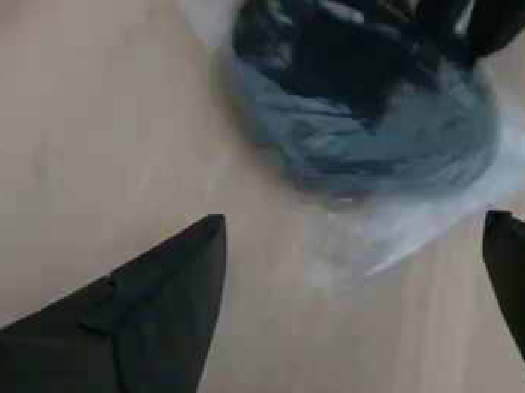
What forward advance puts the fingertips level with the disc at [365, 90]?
~3 centimetres
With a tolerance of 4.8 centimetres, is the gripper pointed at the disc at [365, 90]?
yes
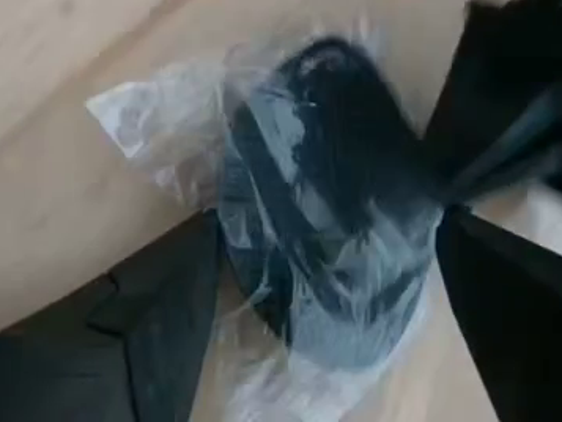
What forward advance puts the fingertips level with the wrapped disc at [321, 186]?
~2 centimetres
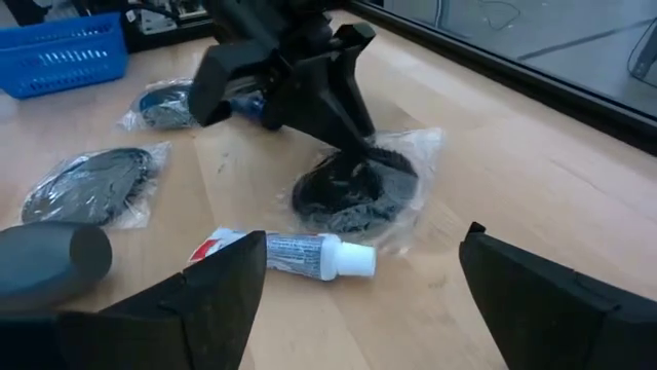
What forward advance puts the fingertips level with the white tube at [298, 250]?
~6 centimetres
